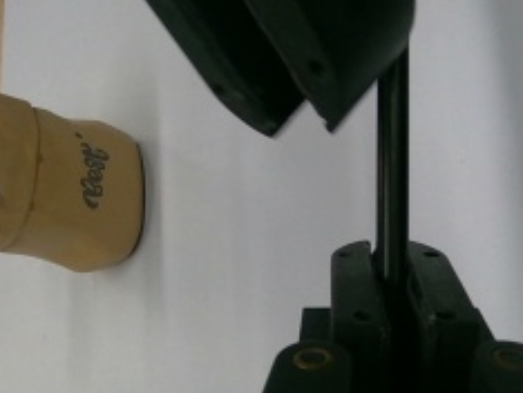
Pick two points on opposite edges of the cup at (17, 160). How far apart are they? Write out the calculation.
Physical span ≈ 7.5 cm
Endpoints: (7, 253), (25, 101)
Apparent span = √((25 − 7)² + (253 − 101)²) = 153 px
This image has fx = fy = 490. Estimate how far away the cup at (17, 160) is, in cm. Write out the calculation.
Depth = focal length × physical span ÷ apparent span = 490 × 7.5 ÷ 153 = 24.0 cm
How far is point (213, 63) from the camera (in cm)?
8.1
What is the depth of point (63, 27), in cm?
35.5
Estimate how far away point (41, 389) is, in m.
0.322
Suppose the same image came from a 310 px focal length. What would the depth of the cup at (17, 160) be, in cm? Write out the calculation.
Depth = focal length × physical span ÷ apparent span = 310 × 7.5 ÷ 153 = 15.2 cm
